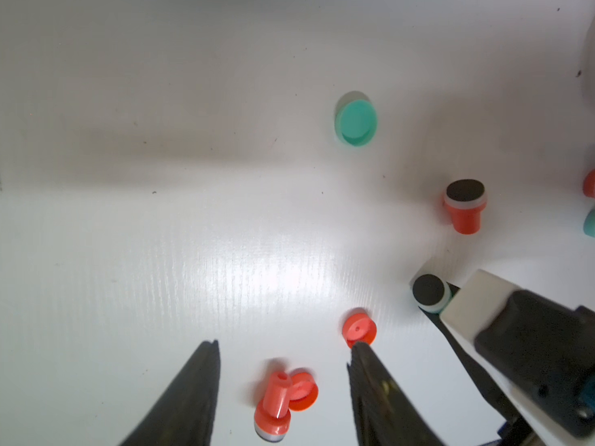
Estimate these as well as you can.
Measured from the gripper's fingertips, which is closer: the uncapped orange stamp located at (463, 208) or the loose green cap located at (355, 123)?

the loose green cap

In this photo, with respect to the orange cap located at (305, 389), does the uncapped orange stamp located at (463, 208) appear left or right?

right

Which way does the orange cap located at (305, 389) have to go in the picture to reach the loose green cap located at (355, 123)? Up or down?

up

